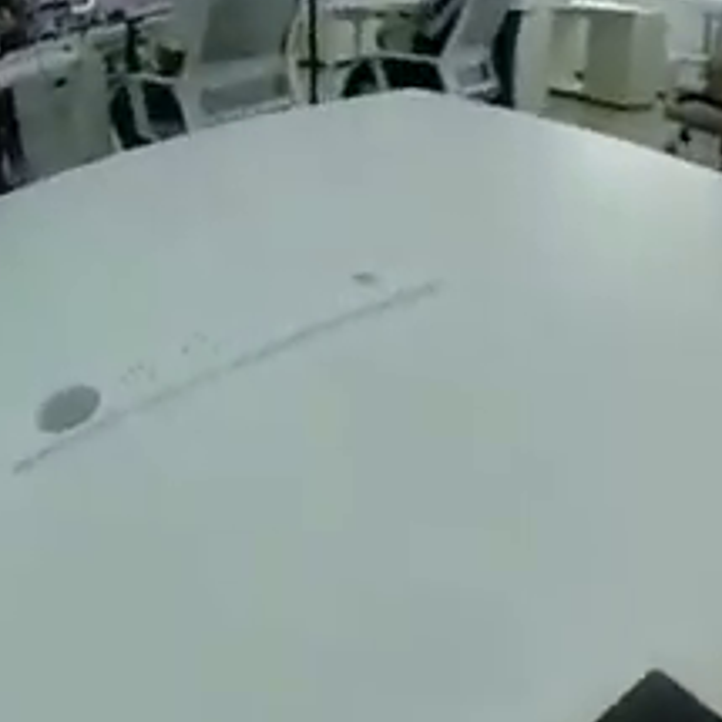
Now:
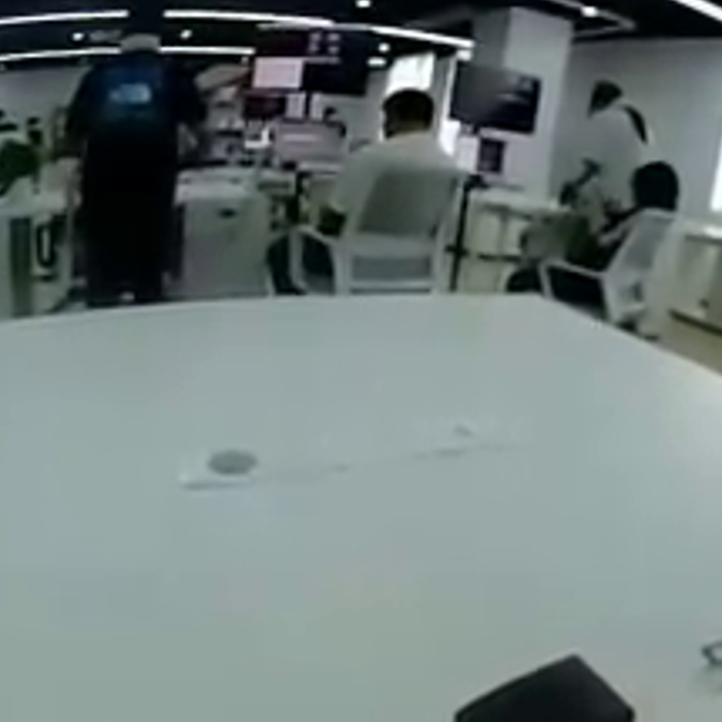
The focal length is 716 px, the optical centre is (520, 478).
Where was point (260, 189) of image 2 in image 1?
[92, 49]
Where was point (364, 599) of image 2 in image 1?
[286, 599]
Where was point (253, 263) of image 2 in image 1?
[95, 124]
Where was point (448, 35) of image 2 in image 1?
out of view
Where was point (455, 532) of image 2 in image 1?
[390, 440]
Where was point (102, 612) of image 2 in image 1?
out of view
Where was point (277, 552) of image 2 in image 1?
[145, 544]
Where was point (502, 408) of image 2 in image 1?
[406, 233]
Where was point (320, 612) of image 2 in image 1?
[228, 643]
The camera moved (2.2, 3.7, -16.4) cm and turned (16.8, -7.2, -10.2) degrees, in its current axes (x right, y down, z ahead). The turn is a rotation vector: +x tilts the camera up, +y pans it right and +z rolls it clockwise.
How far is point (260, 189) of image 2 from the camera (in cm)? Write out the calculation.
Match in image 1: (92, 49)
Lens distortion: too large to triangulate
Estimated depth ≈ 302.8 cm
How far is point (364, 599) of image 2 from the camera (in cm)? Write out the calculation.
Match in image 1: (286, 599)
Lens distortion: too large to triangulate
Estimated depth ≈ 41.6 cm
